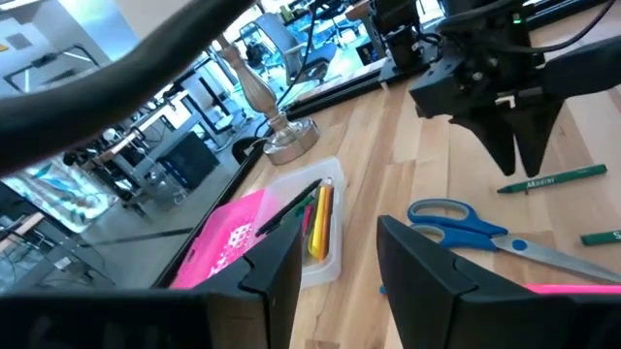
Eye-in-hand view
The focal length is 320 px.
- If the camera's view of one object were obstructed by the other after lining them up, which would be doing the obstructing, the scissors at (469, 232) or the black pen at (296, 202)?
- the scissors
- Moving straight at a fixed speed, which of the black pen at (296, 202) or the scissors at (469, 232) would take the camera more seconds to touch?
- the black pen
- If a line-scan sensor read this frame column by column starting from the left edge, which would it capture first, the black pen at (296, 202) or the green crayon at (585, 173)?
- the black pen
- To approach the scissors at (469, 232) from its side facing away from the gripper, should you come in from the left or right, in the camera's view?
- right
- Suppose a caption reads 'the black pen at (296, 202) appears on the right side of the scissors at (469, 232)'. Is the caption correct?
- no
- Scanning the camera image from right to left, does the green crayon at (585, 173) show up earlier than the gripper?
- yes
